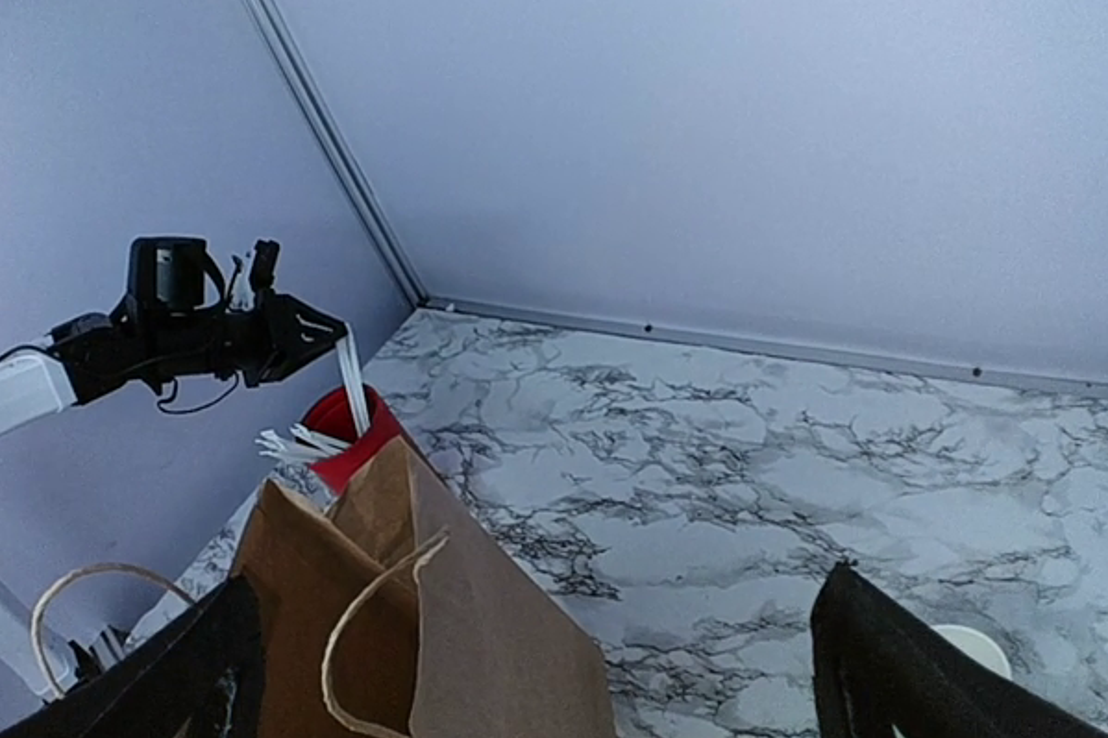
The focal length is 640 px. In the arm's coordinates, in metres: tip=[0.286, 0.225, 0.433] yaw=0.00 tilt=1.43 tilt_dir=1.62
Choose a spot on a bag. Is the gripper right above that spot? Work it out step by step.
Bag: at (450, 653)
Going straight down, the gripper lands: below the picture
Offset right in the picture ≈ -0.084 m
Offset up in the picture ≈ 0.061 m
Picture right, in the arm's axes = (cos(yaw), sin(yaw)) = (cos(0.00), sin(0.00)) = (1.000, 0.000)
Picture up, in the arm's axes = (-sin(yaw), cos(yaw)) = (0.000, 1.000)
Move = offset right * picture right + offset up * picture up = -0.084 * (1.000, 0.000) + 0.061 * (0.000, 1.000) = (-0.084, 0.061) m
Target = tip + move = (0.286, 0.225) + (-0.084, 0.061) = (0.202, 0.286) m
Distance to move = sqrt((-0.084)^2 + 0.061^2) = 0.104 m
Lined up (within 0.02 m)? 0.104 >= 0.02, so no
